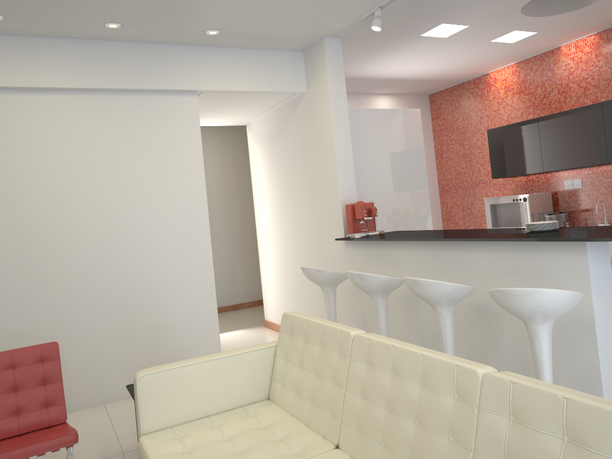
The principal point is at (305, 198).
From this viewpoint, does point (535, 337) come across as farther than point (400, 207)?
No

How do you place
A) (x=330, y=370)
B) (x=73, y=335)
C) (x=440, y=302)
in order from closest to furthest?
(x=330, y=370), (x=440, y=302), (x=73, y=335)

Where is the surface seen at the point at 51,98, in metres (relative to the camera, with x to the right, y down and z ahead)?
(-2.20, -0.87, 4.58)

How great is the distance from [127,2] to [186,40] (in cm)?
98

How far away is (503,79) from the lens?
7.18m

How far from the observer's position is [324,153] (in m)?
5.38

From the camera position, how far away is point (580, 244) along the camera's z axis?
2.91m

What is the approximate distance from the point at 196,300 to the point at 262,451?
9.17 feet

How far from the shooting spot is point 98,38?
4.66m

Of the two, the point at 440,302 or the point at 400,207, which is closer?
the point at 440,302

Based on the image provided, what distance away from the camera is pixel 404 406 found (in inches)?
78.1

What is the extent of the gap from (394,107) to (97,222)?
16.6 ft

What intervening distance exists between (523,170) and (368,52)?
2.47m

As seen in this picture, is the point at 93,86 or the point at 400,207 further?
the point at 400,207

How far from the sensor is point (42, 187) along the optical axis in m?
4.50

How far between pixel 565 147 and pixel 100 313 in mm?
5202

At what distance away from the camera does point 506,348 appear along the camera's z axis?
343 centimetres

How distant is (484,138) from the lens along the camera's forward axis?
7559mm

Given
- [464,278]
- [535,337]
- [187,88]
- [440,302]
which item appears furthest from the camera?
[187,88]

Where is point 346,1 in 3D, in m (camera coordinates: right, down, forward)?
(0.34, -1.63, 4.38)

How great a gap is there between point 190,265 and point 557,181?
14.9 ft

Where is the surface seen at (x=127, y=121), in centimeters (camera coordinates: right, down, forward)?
(-164, -71, 485)

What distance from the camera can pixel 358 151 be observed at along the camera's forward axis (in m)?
5.50
